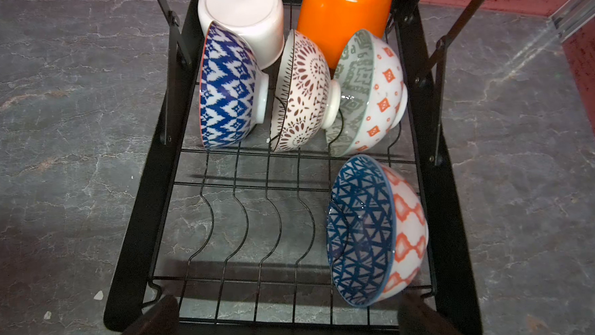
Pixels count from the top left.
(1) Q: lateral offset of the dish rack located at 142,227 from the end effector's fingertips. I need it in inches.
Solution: left 4.8 in
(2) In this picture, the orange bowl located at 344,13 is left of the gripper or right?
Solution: right
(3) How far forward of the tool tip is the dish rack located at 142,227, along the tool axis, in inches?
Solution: 3.9 in
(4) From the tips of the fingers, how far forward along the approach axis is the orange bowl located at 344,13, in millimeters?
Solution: 236 mm
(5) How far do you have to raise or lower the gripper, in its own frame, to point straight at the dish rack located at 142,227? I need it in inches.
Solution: down 1.5 in
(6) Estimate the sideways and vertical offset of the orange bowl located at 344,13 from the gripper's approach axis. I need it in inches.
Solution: right 2.7 in; up 5.0 in
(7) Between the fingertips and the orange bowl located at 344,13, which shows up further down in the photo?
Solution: the fingertips
